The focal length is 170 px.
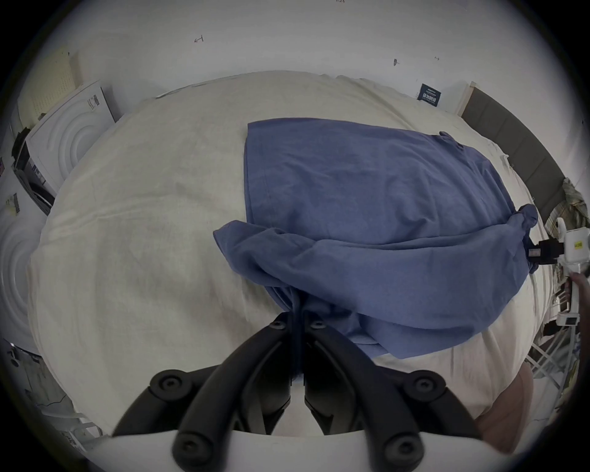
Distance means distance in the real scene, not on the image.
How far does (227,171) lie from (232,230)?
8.8cm

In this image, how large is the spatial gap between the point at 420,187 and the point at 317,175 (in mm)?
133

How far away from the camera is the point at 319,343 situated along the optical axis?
2.82 inches

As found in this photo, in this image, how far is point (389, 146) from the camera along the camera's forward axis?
0.22m

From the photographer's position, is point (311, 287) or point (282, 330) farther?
point (311, 287)

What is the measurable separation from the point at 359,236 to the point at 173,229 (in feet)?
0.58

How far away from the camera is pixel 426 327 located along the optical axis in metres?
0.11

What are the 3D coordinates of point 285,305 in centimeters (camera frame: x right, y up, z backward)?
(-0.7, -4.9, -11.8)

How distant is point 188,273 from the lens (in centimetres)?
12.9

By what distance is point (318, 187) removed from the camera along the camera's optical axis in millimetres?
169

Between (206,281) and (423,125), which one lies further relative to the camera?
(423,125)

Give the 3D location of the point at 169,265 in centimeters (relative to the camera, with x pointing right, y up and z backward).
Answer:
(-11.3, -2.6, -13.0)

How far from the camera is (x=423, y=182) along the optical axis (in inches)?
7.13

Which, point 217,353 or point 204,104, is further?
point 204,104

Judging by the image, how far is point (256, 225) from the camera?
0.463 feet

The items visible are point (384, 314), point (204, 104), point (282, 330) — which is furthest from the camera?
point (204, 104)

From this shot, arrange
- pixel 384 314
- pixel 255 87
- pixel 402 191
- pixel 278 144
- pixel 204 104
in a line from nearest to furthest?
pixel 384 314
pixel 402 191
pixel 278 144
pixel 204 104
pixel 255 87

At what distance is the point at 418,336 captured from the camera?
0.11 meters

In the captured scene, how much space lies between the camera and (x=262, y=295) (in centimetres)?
12.6

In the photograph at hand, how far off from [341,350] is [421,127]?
0.52 metres

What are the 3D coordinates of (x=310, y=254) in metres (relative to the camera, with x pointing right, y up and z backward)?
(0.011, -0.013, -0.121)

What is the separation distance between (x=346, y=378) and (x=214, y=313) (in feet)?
0.35

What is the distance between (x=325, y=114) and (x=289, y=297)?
0.33 metres
